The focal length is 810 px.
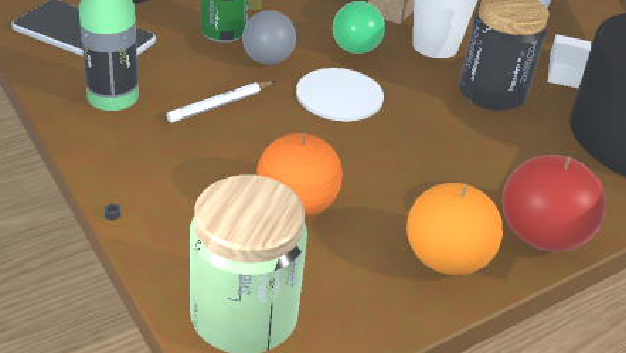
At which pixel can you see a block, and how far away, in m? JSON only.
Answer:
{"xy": [568, 61], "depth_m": 0.864}

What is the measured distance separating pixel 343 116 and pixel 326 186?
16.0cm

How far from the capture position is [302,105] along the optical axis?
80.4cm

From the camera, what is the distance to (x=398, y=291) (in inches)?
24.65

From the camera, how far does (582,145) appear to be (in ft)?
2.590

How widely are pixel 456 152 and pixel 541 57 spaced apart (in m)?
0.222

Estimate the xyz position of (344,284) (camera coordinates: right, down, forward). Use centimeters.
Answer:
(2.4, 8.2, 62.6)

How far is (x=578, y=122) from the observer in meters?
0.794

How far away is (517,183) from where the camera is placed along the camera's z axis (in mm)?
650

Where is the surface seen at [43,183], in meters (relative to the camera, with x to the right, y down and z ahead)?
(-0.590, 0.016, 1.737)

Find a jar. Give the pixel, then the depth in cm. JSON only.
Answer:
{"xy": [247, 264], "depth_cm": 51.0}

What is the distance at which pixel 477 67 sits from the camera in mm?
802

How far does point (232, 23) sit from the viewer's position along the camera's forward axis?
86.7 centimetres

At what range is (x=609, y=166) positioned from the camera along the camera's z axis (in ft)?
2.517
